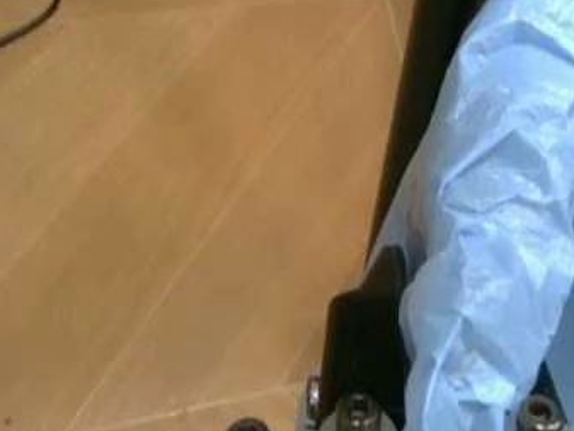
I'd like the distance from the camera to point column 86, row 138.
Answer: around 672 millimetres
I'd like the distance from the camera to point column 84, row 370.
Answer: around 561 millimetres
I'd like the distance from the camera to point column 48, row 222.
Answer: around 628 millimetres
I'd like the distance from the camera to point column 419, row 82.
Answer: around 329 millimetres
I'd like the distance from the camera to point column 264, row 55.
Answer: around 721 millimetres
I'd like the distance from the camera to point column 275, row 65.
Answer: around 715 millimetres
